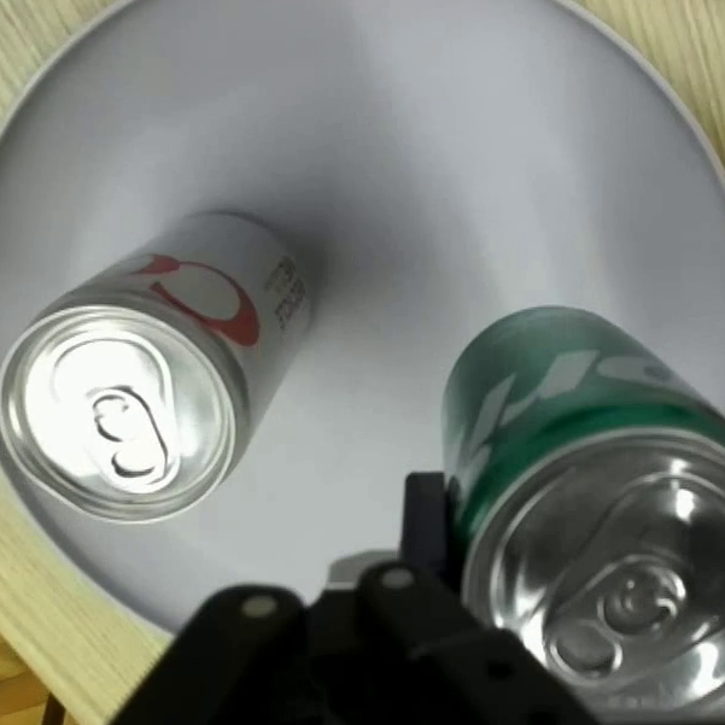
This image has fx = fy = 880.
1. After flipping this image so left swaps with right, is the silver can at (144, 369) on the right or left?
Right.
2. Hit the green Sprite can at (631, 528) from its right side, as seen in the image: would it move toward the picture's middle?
Yes.
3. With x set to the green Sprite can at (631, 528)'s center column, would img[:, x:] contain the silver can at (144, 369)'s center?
No.
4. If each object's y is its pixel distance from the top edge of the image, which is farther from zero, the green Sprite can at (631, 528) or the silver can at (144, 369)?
The green Sprite can.
